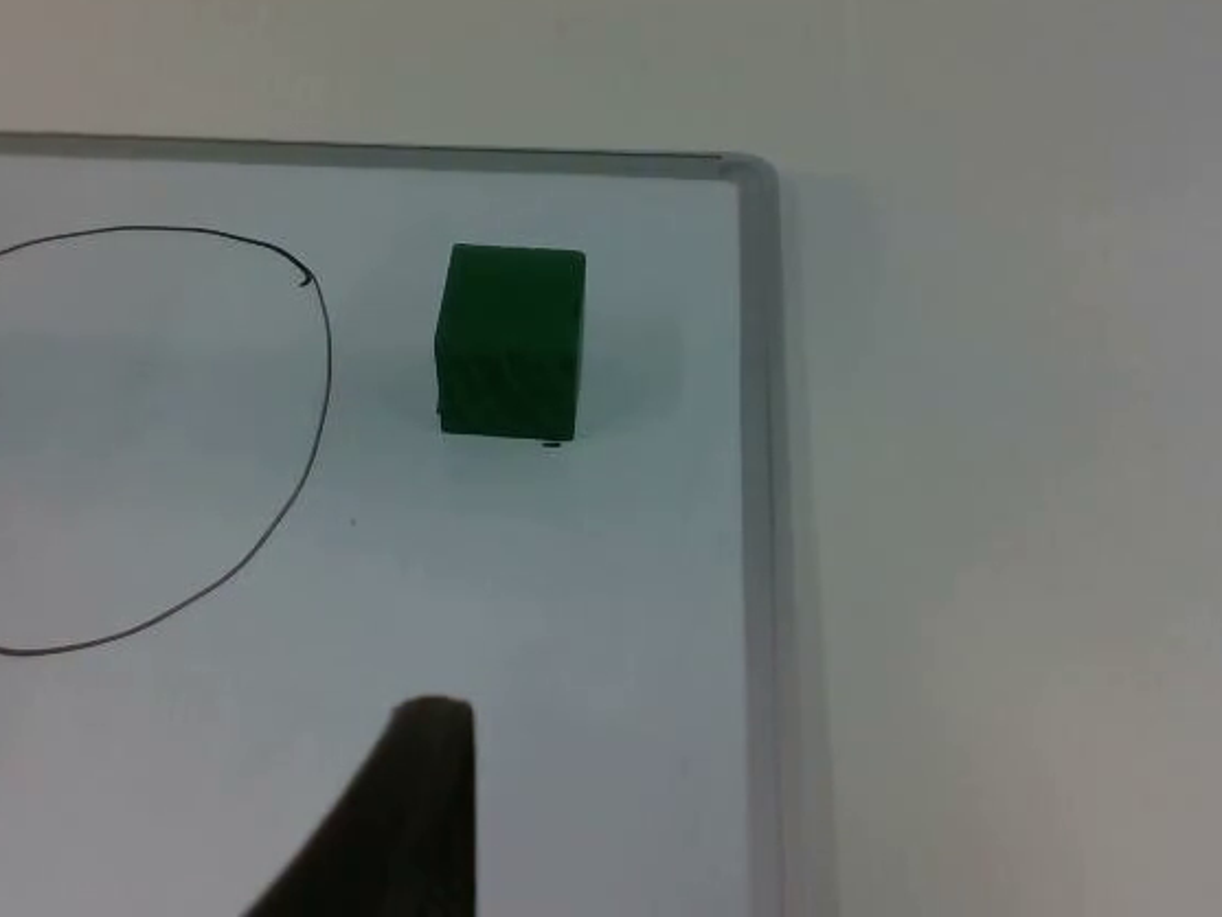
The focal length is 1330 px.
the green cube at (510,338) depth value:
45.1 centimetres.
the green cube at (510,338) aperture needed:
5.0 centimetres.
